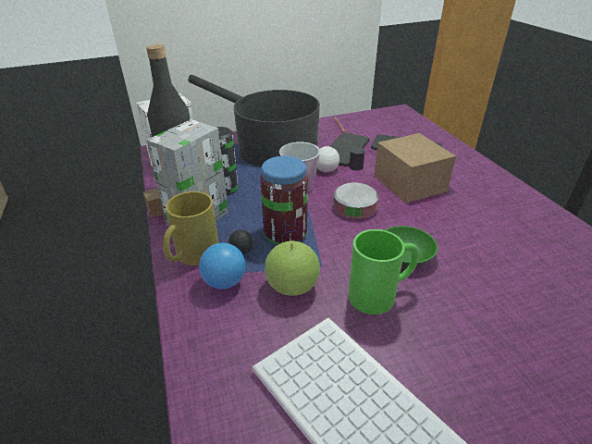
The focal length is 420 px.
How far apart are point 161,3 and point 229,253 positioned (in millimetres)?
823

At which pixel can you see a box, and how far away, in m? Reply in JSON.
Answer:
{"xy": [413, 166], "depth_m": 0.805}

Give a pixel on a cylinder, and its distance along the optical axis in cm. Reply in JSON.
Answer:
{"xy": [357, 158], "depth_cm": 94.0}

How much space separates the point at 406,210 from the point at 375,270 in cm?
29.7

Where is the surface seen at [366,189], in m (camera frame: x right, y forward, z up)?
(0.138, 0.831, 0.064)

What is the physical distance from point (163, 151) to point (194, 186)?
0.082m

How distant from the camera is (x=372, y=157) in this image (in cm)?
100.7

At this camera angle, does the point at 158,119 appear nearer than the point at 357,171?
Yes

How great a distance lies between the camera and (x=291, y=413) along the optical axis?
487 mm

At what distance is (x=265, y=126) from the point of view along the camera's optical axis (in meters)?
0.904

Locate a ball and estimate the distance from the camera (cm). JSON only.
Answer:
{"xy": [241, 240], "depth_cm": 70.2}

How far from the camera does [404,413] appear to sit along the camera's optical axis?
48.8 centimetres

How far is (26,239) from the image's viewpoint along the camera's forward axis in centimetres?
203.4

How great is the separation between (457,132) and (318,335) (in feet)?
5.642

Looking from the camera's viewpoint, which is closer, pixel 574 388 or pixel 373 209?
pixel 574 388

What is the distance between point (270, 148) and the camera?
0.936 m

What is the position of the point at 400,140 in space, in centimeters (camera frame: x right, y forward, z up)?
(21.7, 89.4, 17.2)

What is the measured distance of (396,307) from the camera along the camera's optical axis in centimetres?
63.4

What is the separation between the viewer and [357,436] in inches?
18.25

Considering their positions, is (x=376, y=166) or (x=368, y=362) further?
(x=376, y=166)
